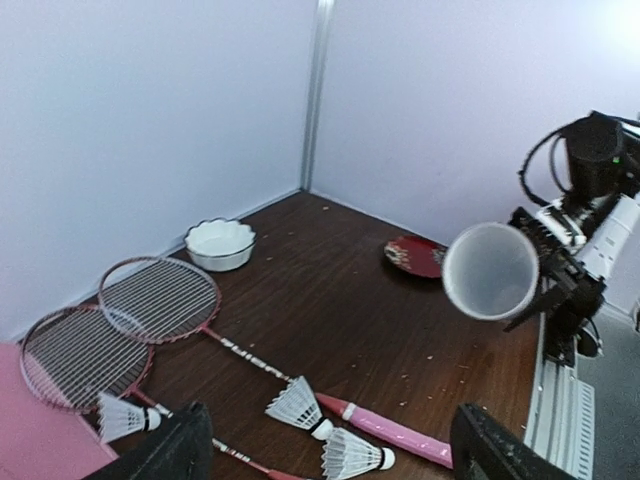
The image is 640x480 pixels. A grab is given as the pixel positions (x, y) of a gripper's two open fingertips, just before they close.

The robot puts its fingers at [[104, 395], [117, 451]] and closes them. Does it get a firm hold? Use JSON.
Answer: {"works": true}

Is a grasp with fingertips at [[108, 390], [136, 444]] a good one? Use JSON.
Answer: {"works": true}

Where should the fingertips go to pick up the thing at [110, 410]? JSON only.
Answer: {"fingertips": [[115, 392], [127, 448]]}

